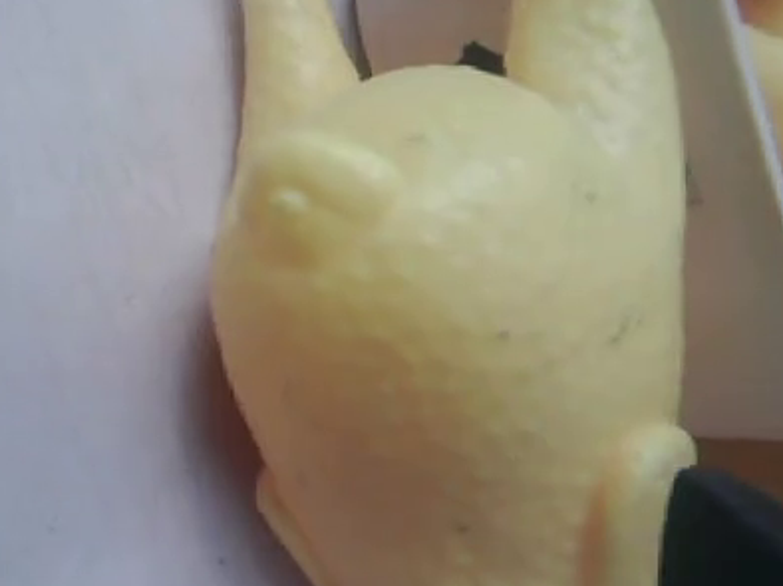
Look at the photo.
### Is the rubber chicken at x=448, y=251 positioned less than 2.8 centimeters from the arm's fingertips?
no

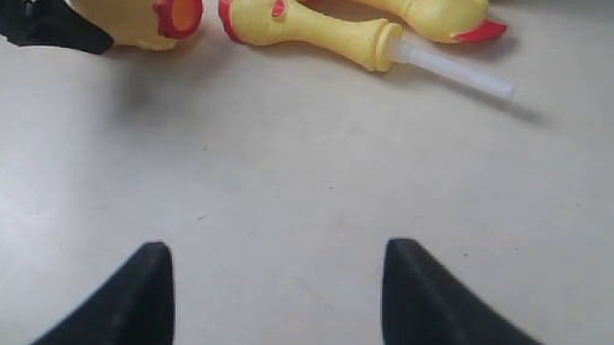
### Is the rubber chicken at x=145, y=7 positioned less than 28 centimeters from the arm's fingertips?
no

